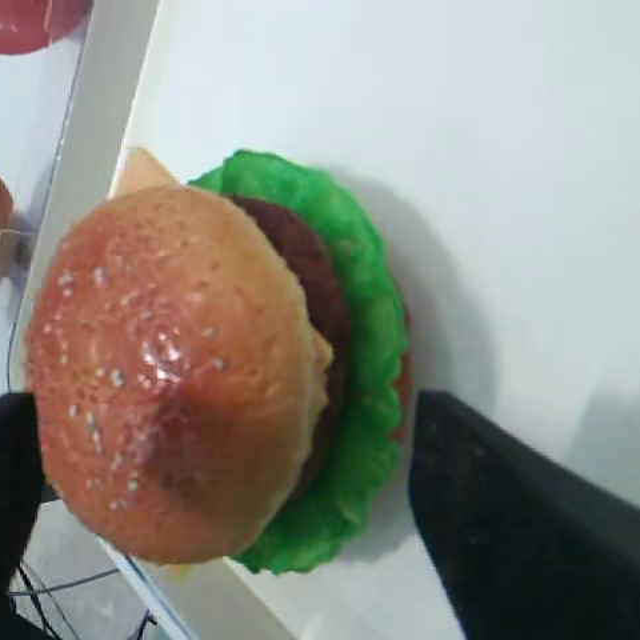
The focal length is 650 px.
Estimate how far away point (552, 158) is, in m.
0.156
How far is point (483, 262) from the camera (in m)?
0.168
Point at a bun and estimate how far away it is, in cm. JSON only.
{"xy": [176, 363], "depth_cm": 13.4}
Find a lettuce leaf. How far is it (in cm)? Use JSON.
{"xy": [307, 534], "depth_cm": 17.4}
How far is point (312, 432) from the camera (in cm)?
14.3
